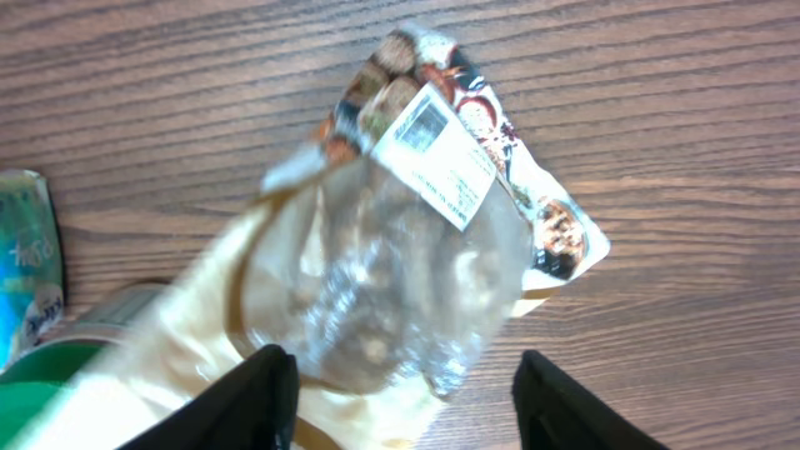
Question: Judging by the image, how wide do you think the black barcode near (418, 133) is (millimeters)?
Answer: It measures about 18 mm.

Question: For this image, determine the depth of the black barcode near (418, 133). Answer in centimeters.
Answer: It's roughly 16.0 cm from the lens.

